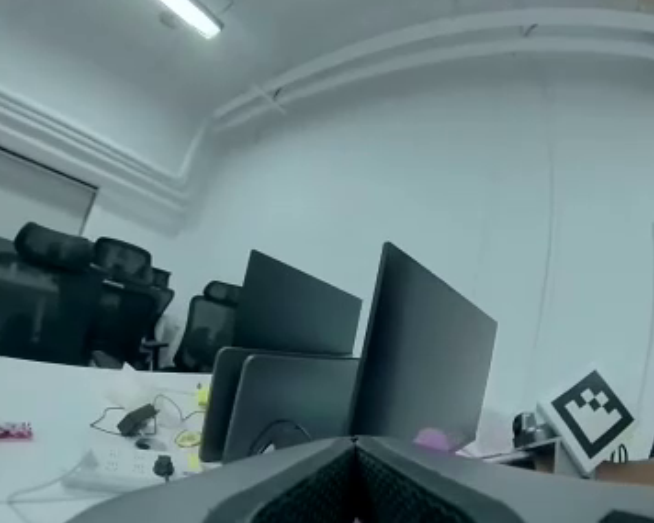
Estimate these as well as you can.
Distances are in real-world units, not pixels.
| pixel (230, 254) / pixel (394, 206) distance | 5.3 feet. |
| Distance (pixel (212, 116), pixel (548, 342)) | 11.6 feet. |
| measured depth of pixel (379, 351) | 1.1 feet. |
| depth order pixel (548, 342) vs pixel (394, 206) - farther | Pixel (394, 206). |
